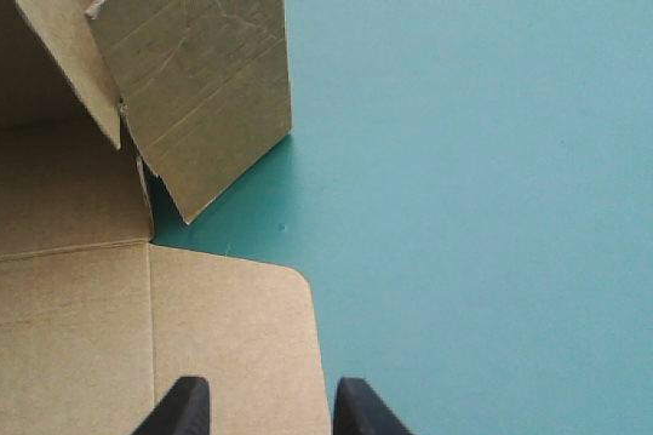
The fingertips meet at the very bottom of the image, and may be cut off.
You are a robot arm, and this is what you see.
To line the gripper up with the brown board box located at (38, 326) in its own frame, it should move 137 millimeters to the left and 89 millimeters down.
